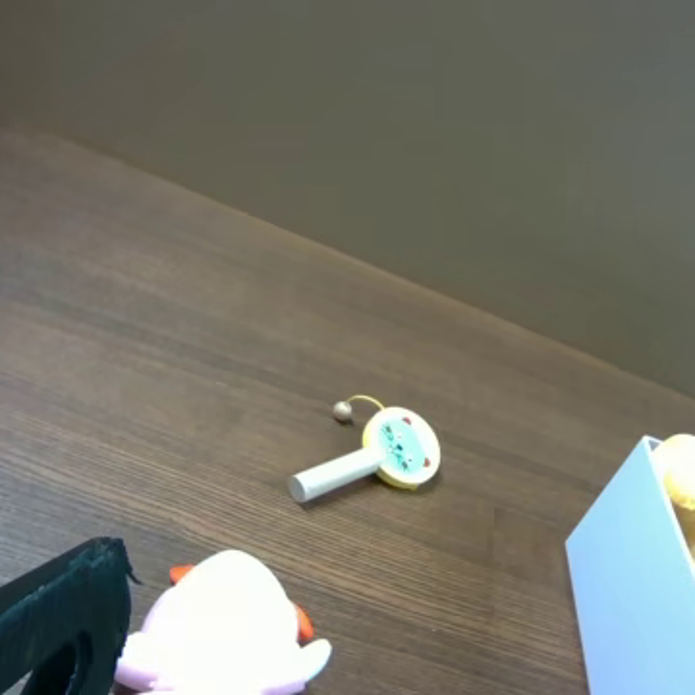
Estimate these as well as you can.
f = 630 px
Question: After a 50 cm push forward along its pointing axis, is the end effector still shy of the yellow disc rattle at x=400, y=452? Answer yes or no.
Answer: No.

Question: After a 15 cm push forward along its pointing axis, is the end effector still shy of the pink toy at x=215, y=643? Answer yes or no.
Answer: No.

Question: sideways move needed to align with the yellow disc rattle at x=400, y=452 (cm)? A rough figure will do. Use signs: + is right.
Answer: -2

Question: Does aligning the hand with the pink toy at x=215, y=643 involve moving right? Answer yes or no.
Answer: No.

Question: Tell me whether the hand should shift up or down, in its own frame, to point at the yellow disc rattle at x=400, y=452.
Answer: down

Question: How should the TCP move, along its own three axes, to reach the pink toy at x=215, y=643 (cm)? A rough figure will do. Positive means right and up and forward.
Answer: (-7, -11, 7)

